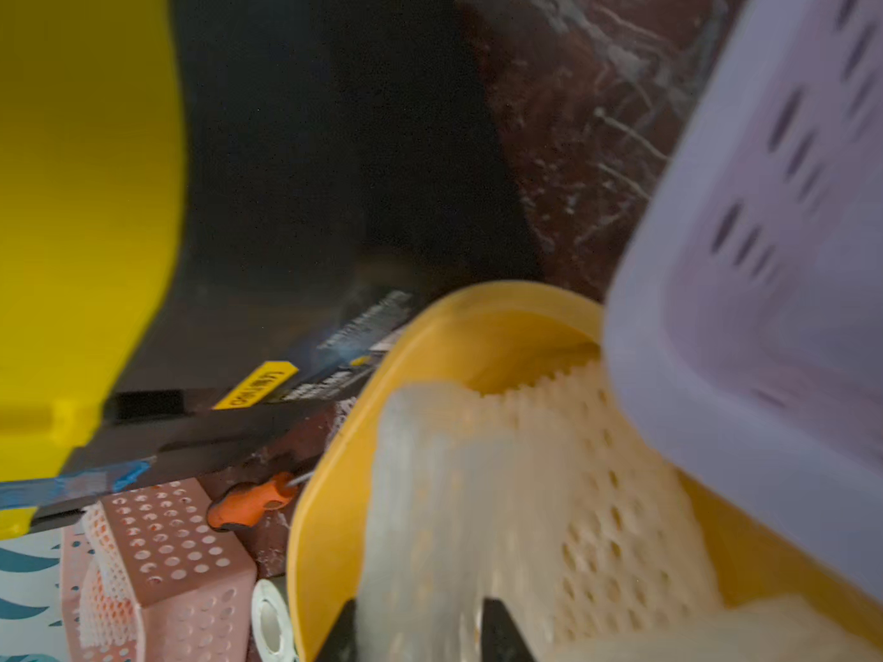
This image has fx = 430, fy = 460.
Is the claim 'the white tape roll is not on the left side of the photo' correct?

no

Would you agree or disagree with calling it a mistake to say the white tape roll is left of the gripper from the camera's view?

disagree

